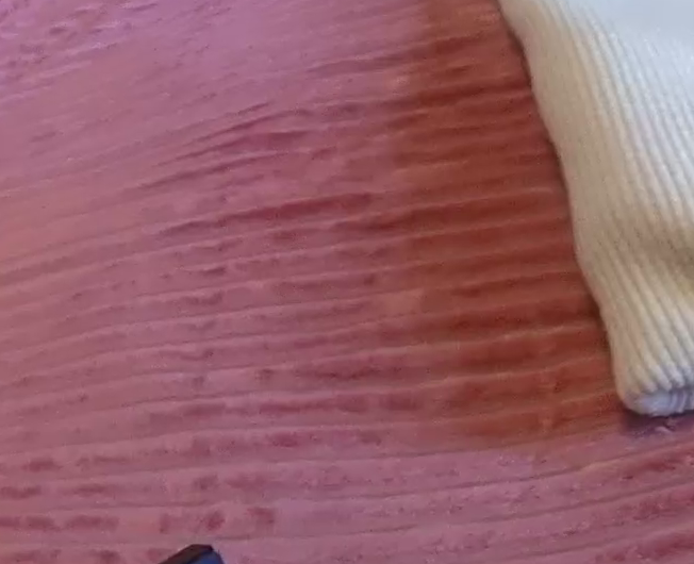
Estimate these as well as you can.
How far off is point (x=618, y=295) from whoever took this picture? Answer in a sentence. Point (x=618, y=295) sits about 21.5 cm away.
How far off is point (x=325, y=165) from whoever took this picture? Answer in a sentence. Point (x=325, y=165) sits about 30.4 cm away.
How far off is point (x=373, y=179) from whoever took this picture? Answer in a sentence. Point (x=373, y=179) sits about 29.1 cm away.
How far off is point (x=198, y=491) from whoever took this picture? Answer in a sentence. Point (x=198, y=491) sits about 21.2 cm away.
How far off is point (x=557, y=34) from whoever took this picture? Answer in a sentence. Point (x=557, y=34) sits about 30.1 cm away.
How far off is point (x=137, y=365) from whoever took this picture? Answer in a sentence. Point (x=137, y=365) sits about 25.2 cm away.
Check whether the distance from the camera to point (x=154, y=268) exceeds 20 cm. True or false? true
